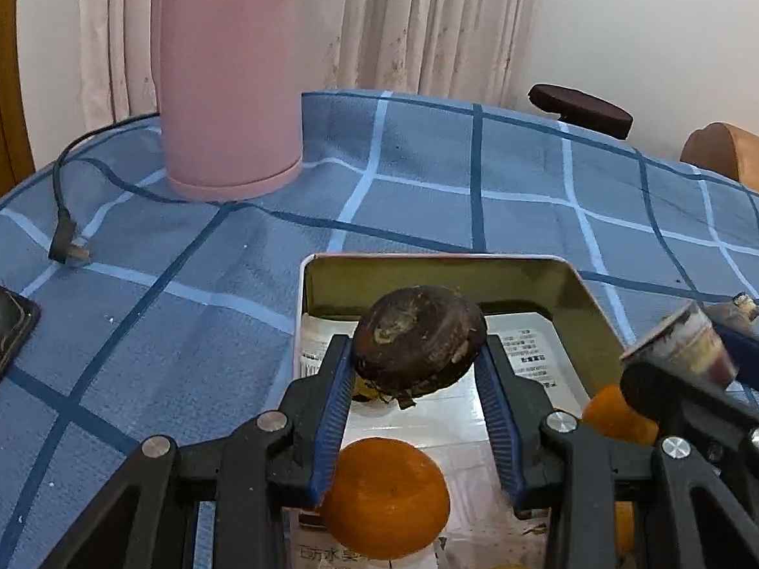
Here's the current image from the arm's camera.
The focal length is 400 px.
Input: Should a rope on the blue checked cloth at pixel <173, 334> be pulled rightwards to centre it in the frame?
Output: yes
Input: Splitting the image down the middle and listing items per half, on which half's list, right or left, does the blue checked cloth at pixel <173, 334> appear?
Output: left
